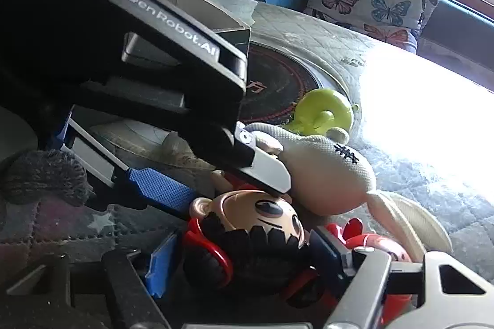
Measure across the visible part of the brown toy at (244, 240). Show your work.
Physical span ≈ 4.6 cm
Edges: (185, 234), (304, 246)
Span in pixels = √((304 − 185)² + (246 − 234)²) = 120 px
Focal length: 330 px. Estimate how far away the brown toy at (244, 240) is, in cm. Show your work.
Depth = focal length × physical span ÷ span in pixels = 330 × 4.6 ÷ 120 = 12.6 cm
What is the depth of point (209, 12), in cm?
35.1
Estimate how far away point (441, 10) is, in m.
1.441
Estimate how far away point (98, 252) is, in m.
0.174
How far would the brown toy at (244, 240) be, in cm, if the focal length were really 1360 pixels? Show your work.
Depth = focal length × physical span ÷ span in pixels = 1360 × 4.6 ÷ 120 = 52.1 cm
